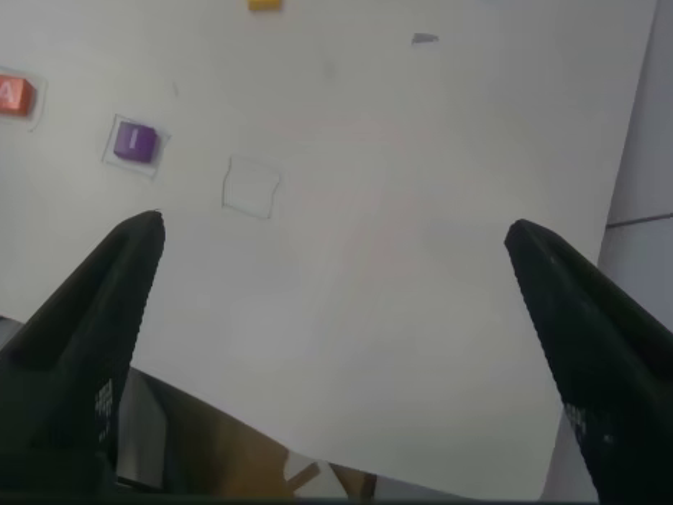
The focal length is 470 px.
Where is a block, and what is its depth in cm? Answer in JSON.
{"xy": [9, 89], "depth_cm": 39.8}
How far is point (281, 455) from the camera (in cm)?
109.0
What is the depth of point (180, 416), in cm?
101.7
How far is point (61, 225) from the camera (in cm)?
41.2
